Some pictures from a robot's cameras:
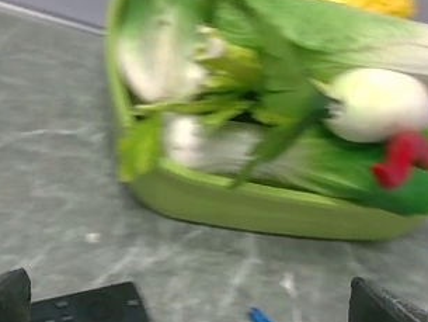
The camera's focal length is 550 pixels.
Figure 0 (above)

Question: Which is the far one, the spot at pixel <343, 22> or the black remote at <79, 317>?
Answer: the spot at pixel <343, 22>

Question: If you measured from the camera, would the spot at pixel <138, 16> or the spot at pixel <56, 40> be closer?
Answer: the spot at pixel <138, 16>

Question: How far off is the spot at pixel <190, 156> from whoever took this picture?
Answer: roughly 0.416 metres

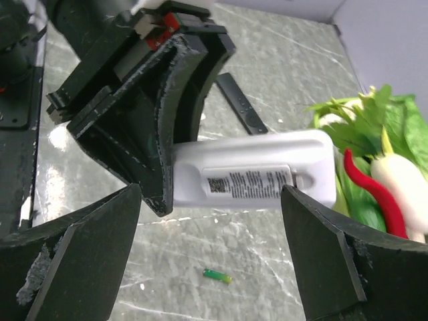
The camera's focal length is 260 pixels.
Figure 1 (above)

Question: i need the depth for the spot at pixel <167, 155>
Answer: roughly 0.162 metres

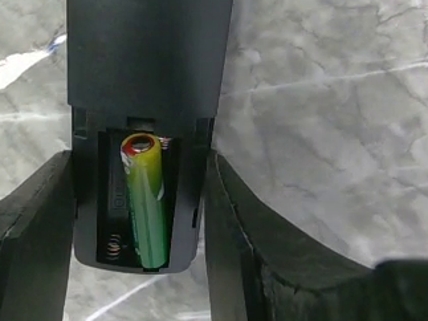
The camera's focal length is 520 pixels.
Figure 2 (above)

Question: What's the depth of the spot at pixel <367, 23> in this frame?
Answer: roughly 0.130 metres

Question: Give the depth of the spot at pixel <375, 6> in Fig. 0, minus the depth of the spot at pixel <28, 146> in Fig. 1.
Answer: 0.194 metres

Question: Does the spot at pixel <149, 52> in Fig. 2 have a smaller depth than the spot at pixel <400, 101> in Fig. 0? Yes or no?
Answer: yes

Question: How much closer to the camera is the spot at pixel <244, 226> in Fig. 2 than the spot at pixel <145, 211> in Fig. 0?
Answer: 0.383 metres

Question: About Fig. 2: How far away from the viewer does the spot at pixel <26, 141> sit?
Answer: roughly 0.154 metres

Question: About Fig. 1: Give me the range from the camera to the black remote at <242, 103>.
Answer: roughly 0.523 metres

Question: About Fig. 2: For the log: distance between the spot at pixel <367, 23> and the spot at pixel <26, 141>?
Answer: roughly 0.102 metres

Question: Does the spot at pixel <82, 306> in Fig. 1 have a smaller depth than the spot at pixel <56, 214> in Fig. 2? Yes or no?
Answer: yes

